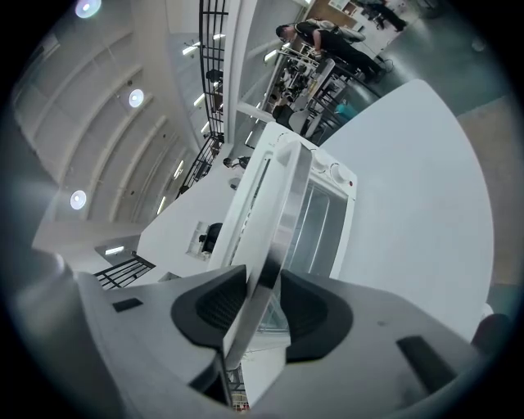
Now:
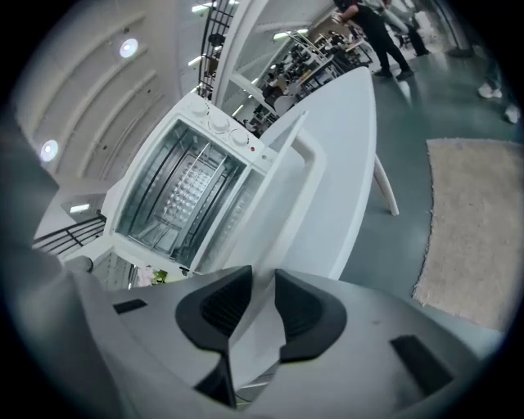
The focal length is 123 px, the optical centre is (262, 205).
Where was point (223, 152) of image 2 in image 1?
[322, 192]
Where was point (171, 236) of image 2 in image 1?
hidden
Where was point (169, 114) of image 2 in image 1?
[256, 154]
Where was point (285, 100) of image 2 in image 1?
[298, 116]
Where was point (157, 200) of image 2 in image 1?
hidden
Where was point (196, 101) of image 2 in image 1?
[285, 134]
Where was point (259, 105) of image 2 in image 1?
hidden
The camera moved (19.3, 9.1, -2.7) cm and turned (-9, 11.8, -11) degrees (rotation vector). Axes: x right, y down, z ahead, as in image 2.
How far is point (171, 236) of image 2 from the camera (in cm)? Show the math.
Match in image 1: hidden, so can't triangulate
Depth by eye ≈ 38.1 cm
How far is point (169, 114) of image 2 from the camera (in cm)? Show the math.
Match in image 1: (256, 154)
Lens distortion: too large to triangulate
Depth by eye ≈ 21.4 cm
